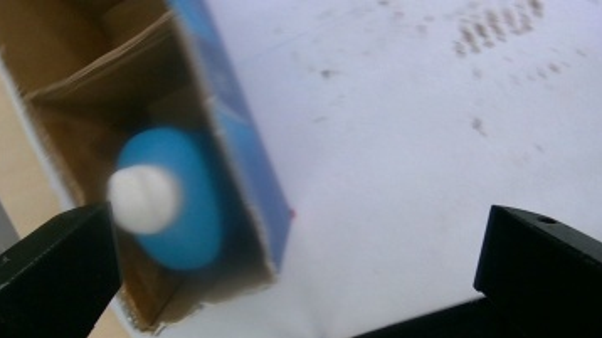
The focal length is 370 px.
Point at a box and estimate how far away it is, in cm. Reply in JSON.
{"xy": [115, 64], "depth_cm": 20.2}
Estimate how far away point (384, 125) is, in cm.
33.7
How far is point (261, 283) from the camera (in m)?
0.21
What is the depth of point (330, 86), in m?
0.34
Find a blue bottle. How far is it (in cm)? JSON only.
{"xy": [170, 190], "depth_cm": 17.2}
